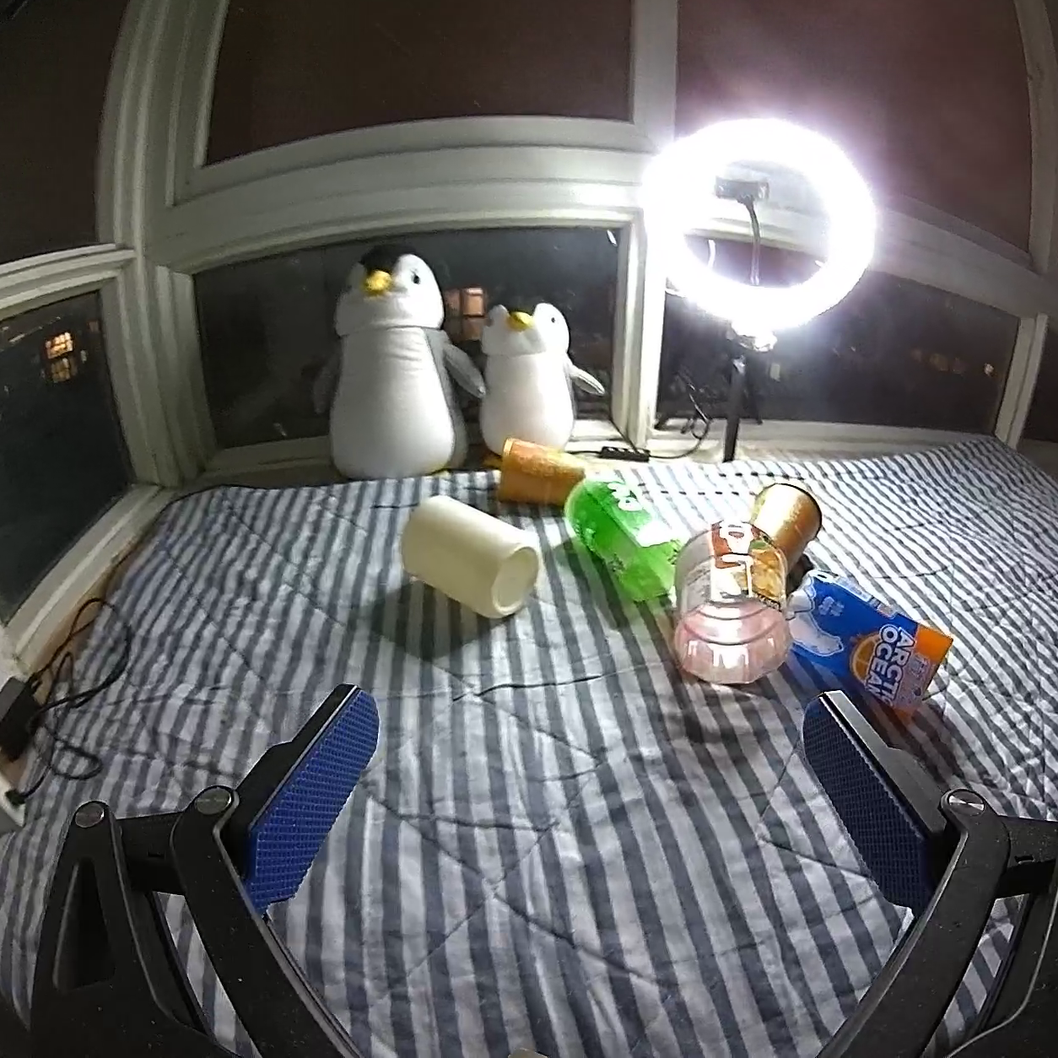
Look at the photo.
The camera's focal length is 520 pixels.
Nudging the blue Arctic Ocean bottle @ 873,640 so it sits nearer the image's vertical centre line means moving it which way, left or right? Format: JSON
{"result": "left"}
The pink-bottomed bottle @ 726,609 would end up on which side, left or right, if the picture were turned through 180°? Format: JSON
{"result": "left"}
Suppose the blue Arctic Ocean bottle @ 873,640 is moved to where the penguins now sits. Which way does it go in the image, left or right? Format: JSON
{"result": "left"}
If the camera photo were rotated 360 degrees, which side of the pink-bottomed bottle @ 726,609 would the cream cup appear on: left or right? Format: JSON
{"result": "left"}
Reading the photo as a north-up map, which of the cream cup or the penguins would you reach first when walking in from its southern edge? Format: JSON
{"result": "the cream cup"}
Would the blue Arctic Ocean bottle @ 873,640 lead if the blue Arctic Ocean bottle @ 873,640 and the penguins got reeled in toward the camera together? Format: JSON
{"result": "yes"}
